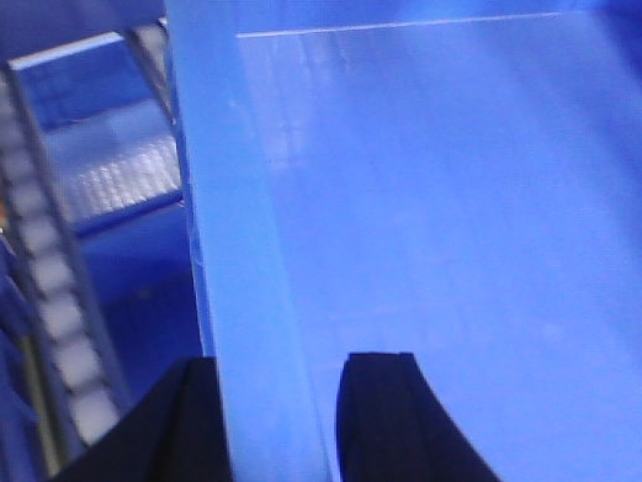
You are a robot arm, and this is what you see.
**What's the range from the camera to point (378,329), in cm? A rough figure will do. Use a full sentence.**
The z-distance from the camera to point (378,329) is 27cm.

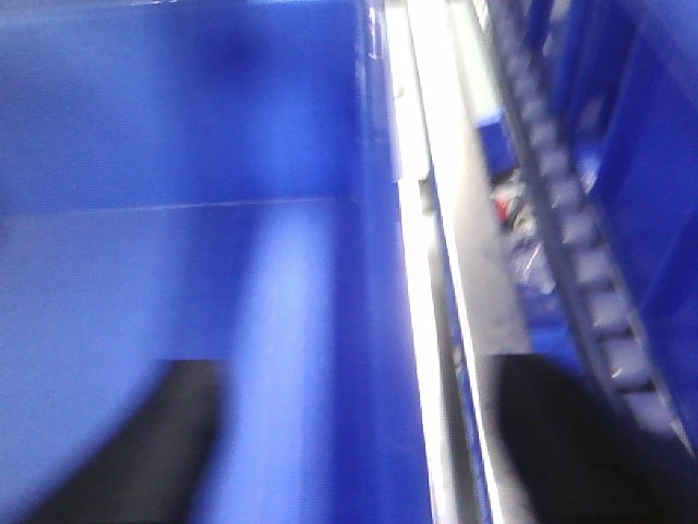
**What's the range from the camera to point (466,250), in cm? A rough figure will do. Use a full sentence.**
The z-distance from the camera to point (466,250) is 37cm.

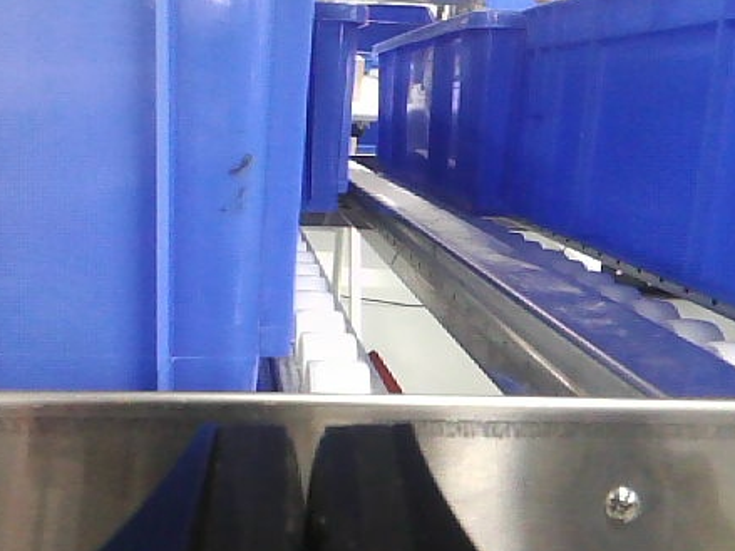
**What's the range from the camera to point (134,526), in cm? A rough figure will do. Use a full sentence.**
The z-distance from the camera to point (134,526) is 8cm.

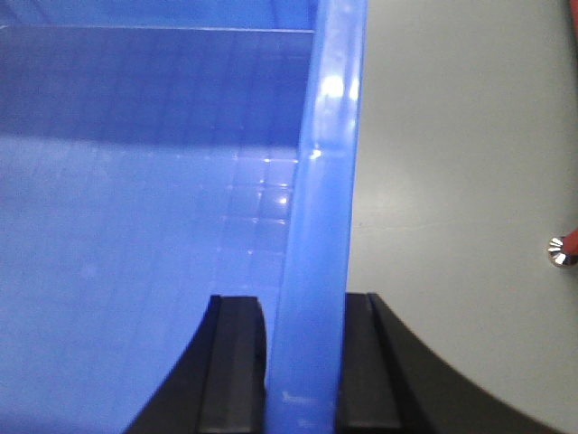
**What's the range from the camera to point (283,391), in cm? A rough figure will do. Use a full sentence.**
The z-distance from the camera to point (283,391) is 9cm.

